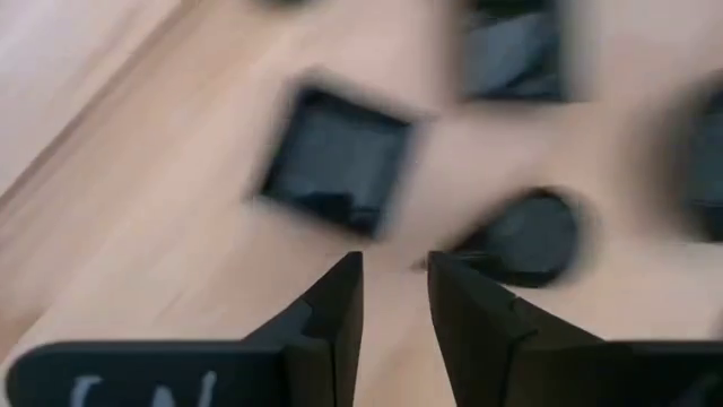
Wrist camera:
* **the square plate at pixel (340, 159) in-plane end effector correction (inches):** 0.9 to the left and 0.6 up
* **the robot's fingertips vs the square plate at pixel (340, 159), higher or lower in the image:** lower
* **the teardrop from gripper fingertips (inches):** 4.1
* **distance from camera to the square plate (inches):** 7.0
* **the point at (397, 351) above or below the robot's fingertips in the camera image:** below
